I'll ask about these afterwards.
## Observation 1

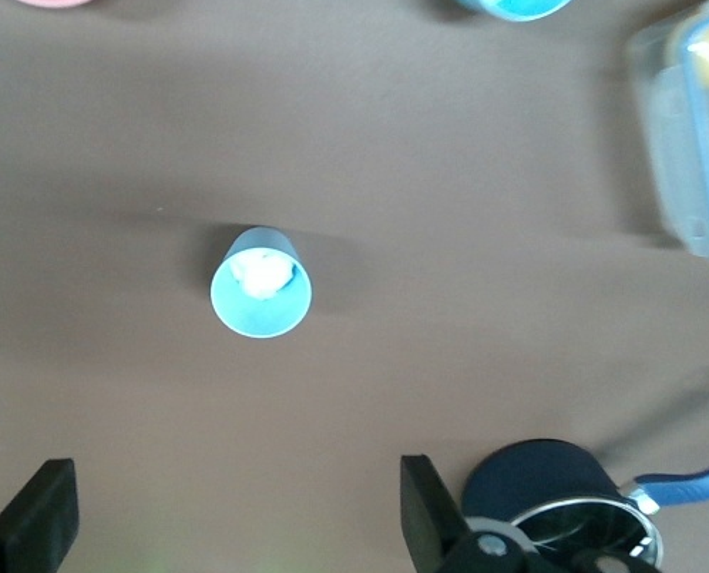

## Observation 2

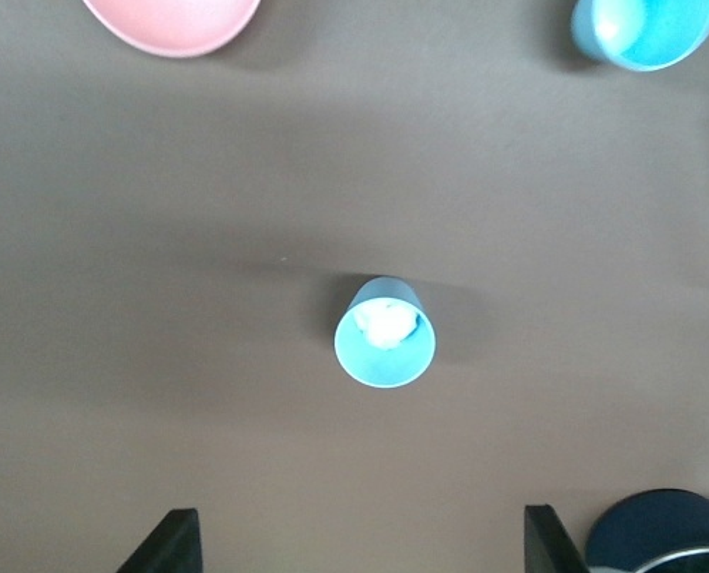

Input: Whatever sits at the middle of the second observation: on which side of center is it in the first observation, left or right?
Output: Left
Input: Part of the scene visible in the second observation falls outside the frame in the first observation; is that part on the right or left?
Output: Left
